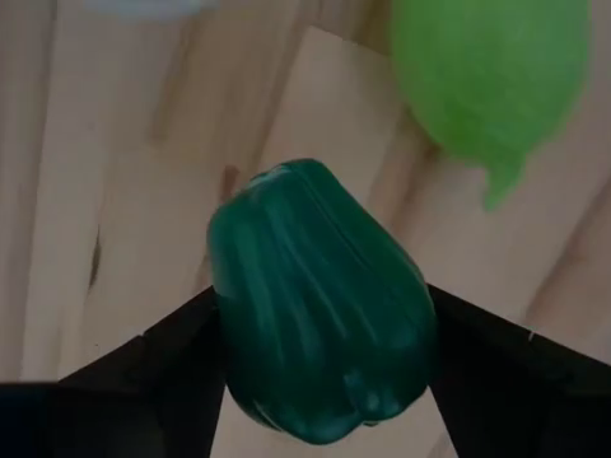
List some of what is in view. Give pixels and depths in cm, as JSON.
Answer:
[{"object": "dark green toy pepper", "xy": [320, 318], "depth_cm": 7.0}]

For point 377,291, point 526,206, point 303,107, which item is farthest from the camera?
point 526,206

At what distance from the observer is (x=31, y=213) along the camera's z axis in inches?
5.30

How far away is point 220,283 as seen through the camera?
0.08 m

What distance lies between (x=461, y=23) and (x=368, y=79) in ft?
0.13

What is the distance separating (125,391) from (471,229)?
0.15m

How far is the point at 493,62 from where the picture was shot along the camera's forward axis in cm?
10.4

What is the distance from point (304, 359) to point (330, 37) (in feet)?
0.34

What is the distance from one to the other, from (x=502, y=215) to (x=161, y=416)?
0.497 ft

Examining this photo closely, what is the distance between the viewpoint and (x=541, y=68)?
0.11 meters

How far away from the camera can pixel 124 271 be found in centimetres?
14.9

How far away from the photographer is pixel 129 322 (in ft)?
0.52

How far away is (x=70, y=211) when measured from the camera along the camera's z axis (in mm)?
137

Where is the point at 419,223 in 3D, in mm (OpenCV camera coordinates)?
(44, -2, 163)

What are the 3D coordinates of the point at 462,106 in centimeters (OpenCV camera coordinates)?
(3.9, -3.1, 10.6)

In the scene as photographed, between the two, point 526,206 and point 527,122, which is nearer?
point 527,122

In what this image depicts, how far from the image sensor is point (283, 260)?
72mm

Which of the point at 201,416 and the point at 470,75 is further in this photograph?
the point at 470,75
